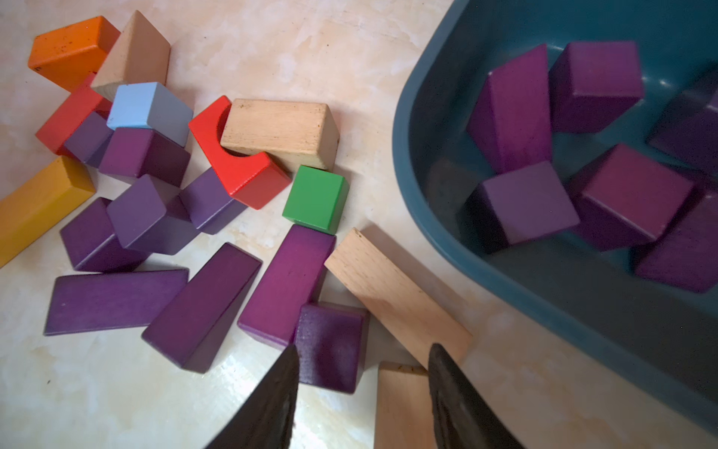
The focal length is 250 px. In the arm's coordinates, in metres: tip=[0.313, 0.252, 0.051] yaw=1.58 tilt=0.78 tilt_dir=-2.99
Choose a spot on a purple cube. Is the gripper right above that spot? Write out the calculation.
Purple cube: pixel (594, 75)
Going straight down, the gripper lands at: (367, 350)
Gap right in the image ~ 0.109 m
Gap up in the image ~ 0.115 m
Image right, in the arm's axes = (cos(yaw), sin(yaw)) = (cos(1.58), sin(1.58)) = (-0.009, 1.000)
Image up, in the arm's axes = (-sin(yaw), cos(yaw)) = (-1.000, -0.009)
Move = gap right * image right + gap up * image up = 0.109 * (-0.009, 1.000) + 0.115 * (-1.000, -0.009) = (-0.116, 0.108) m
New position = tip + move = (0.313, 0.252) + (-0.116, 0.108) = (0.197, 0.360) m
Distance to move = sqrt((-0.116)**2 + 0.108**2) = 0.158 m
Lined up (within 0.02 m)? 0.158 >= 0.02, so no
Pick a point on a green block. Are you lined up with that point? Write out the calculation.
Green block: pixel (320, 189)
Going straight down, the gripper lands at: (367, 350)
Gap right in the image ~ -0.027 m
Gap up in the image ~ 0.075 m
Image right, in the arm's axes = (cos(yaw), sin(yaw)) = (cos(1.58), sin(1.58)) = (-0.009, 1.000)
Image up, in the arm's axes = (-sin(yaw), cos(yaw)) = (-1.000, -0.009)
Move = gap right * image right + gap up * image up = -0.027 * (-0.009, 1.000) + 0.075 * (-1.000, -0.009) = (-0.075, -0.028) m
New position = tip + move = (0.313, 0.252) + (-0.075, -0.028) = (0.238, 0.224) m
Distance to move = sqrt((-0.075)**2 + (-0.028)**2) = 0.080 m
Lined up (within 0.02 m)? 0.080 >= 0.02, so no
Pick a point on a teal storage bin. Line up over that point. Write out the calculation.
Teal storage bin: pixel (644, 326)
Going straight down, the gripper lands at: (367, 350)
Gap right in the image ~ 0.126 m
Gap up in the image ~ 0.011 m
Image right, in the arm's axes = (cos(yaw), sin(yaw)) = (cos(1.58), sin(1.58)) = (-0.009, 1.000)
Image up, in the arm's axes = (-sin(yaw), cos(yaw)) = (-1.000, -0.009)
Move = gap right * image right + gap up * image up = 0.126 * (-0.009, 1.000) + 0.011 * (-1.000, -0.009) = (-0.012, 0.126) m
New position = tip + move = (0.313, 0.252) + (-0.012, 0.126) = (0.301, 0.378) m
Distance to move = sqrt((-0.012)**2 + 0.126**2) = 0.127 m
Lined up before the move (within 0.02 m)? 0.127 >= 0.02, so no
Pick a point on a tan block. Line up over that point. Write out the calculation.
Tan block: pixel (138, 58)
Going straight down, the gripper lands at: (367, 350)
Gap right in the image ~ -0.166 m
Gap up in the image ~ 0.174 m
Image right, in the arm's axes = (cos(yaw), sin(yaw)) = (cos(1.58), sin(1.58)) = (-0.009, 1.000)
Image up, in the arm's axes = (-sin(yaw), cos(yaw)) = (-1.000, -0.009)
Move = gap right * image right + gap up * image up = -0.166 * (-0.009, 1.000) + 0.174 * (-1.000, -0.009) = (-0.173, -0.168) m
New position = tip + move = (0.313, 0.252) + (-0.173, -0.168) = (0.140, 0.084) m
Distance to move = sqrt((-0.173)**2 + (-0.168)**2) = 0.241 m
Lined up before the move (within 0.02 m)? 0.241 >= 0.02, so no
